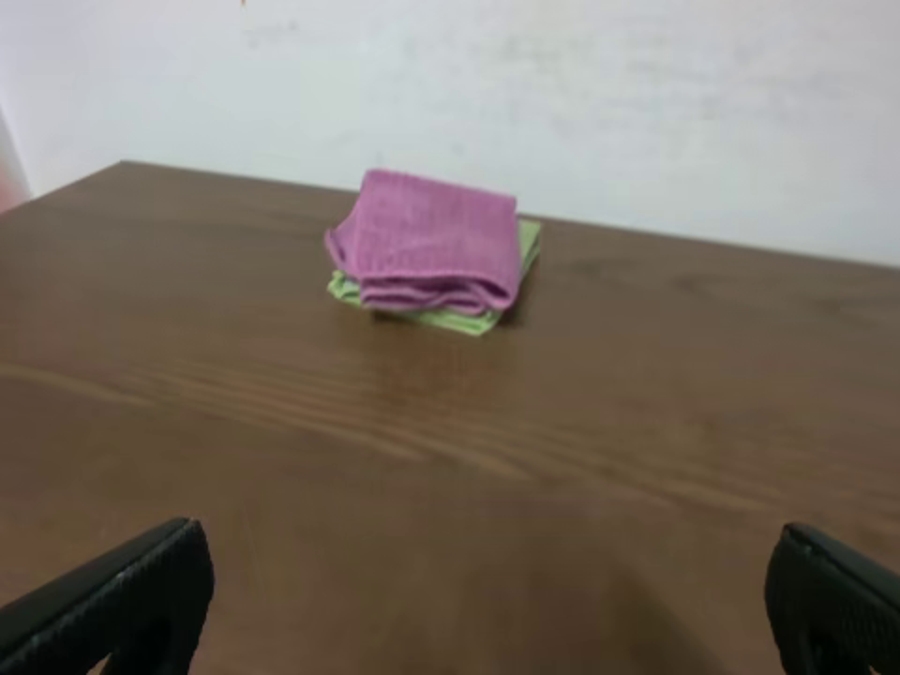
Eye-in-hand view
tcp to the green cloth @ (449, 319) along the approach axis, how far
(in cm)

Approx. 32.4 centimeters.

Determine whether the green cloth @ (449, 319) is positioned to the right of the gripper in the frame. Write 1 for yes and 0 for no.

0

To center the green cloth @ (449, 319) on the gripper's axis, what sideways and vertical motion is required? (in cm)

Left 2.6 centimeters; down 10.6 centimeters.

